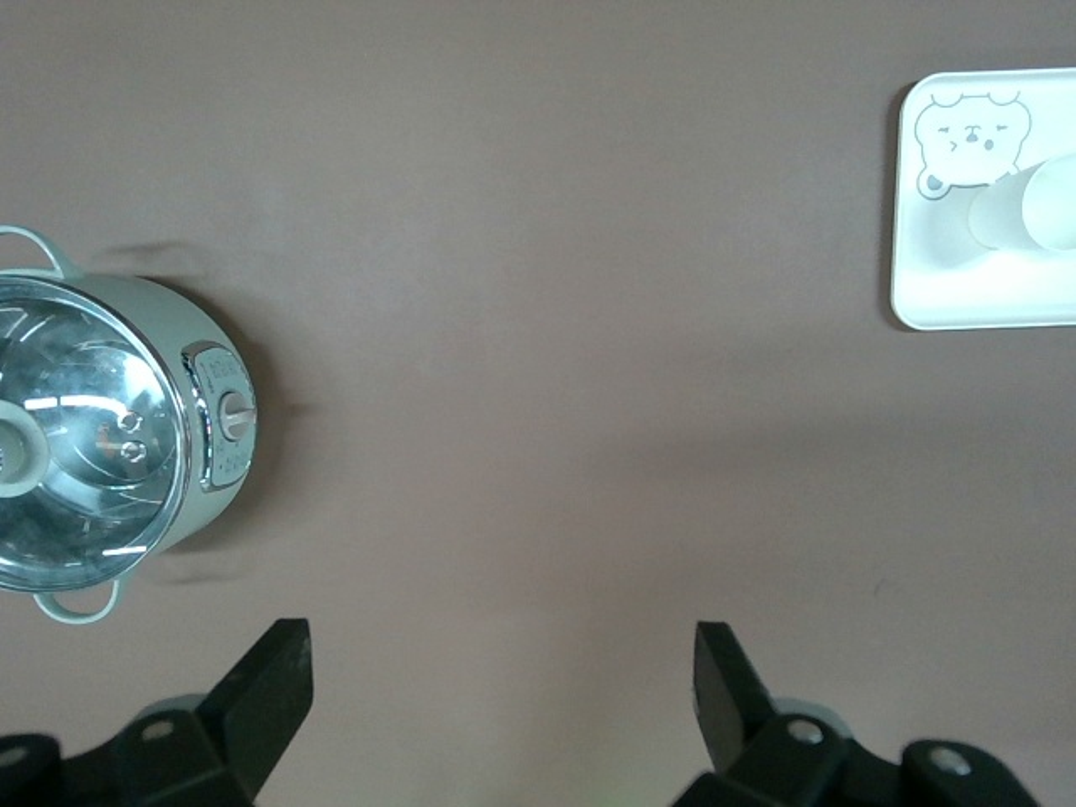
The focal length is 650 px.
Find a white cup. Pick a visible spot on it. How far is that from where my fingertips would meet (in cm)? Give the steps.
Where the fingertips would meet: at (502, 657), depth ~ 16.4 cm
White cup: at (1026, 210), depth ~ 50.4 cm
Forward = object depth - fingertip depth = 50.4 - 16.4 = 34.0 cm
Right of the fingertips ~ 38.7 cm
Down from the fingertips ~ -21.8 cm
Total distance = sqrt(forward**2 + right**2 + down**2) = sqrt(34.0**2 + 38.7**2 + (-21.8)**2) = 55.9 cm
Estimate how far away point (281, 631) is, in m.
0.141
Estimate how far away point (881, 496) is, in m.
0.632
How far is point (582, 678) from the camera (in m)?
0.661
